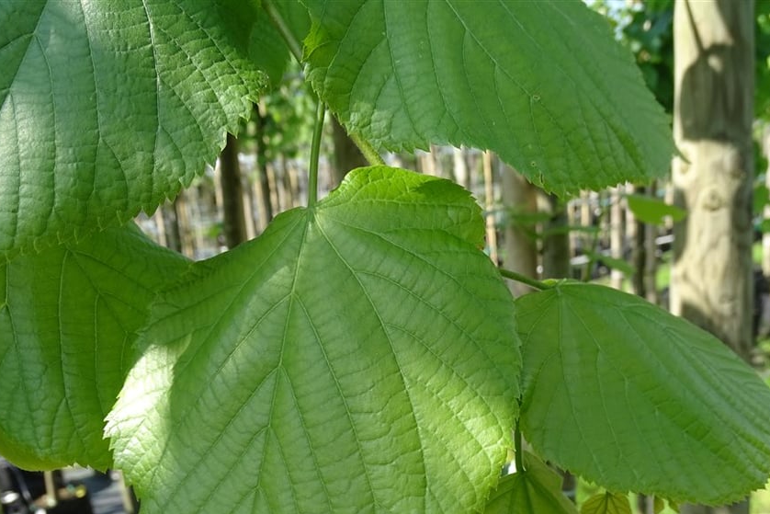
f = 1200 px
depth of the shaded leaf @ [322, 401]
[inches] Around 13.4 inches.
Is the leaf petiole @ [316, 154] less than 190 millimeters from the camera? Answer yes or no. no
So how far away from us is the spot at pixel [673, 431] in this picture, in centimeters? Around 36.3 centimeters.
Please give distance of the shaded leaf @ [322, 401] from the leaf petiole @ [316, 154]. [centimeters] Just about 7.4 centimeters.
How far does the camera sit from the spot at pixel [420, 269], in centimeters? It's 34.6 centimeters away.
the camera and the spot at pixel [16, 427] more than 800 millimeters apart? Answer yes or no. no
